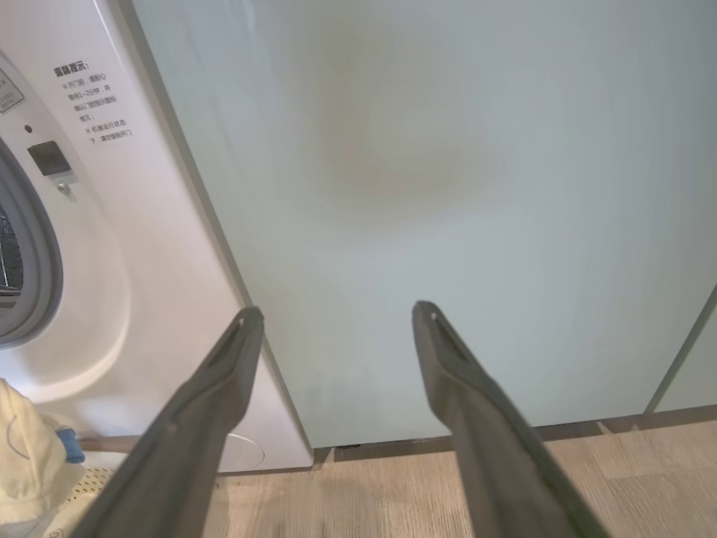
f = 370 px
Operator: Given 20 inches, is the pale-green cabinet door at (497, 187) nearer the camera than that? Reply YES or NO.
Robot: YES
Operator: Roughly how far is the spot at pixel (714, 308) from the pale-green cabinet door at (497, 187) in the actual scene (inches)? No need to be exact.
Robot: 11 inches
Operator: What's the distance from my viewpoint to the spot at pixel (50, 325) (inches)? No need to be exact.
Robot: 14 inches
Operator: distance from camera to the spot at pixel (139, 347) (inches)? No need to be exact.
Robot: 13 inches
